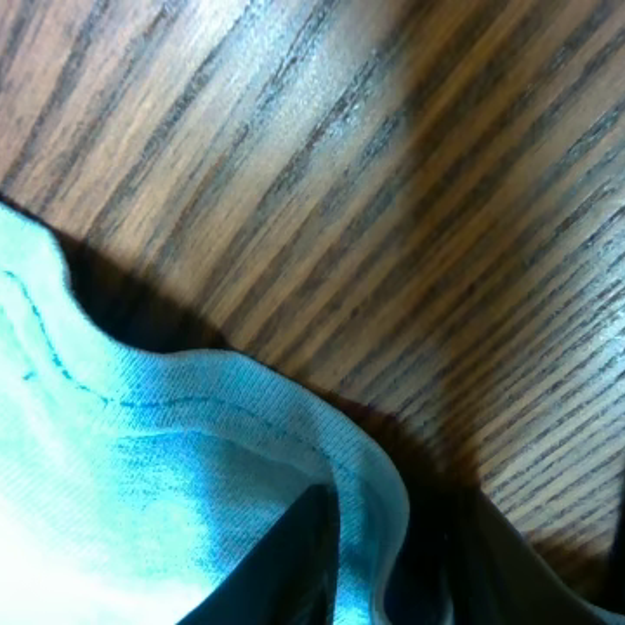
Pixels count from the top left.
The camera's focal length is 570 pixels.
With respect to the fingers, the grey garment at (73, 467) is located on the left.
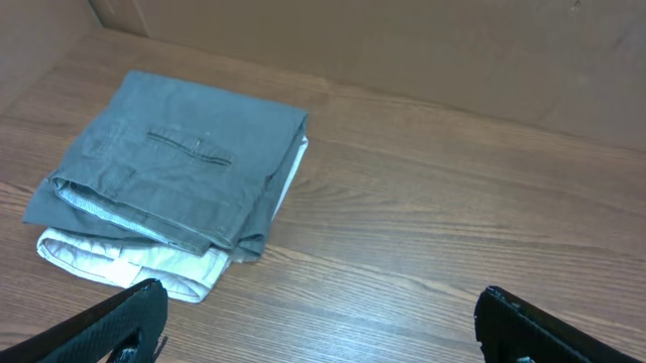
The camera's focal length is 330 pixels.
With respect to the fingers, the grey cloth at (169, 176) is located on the left.
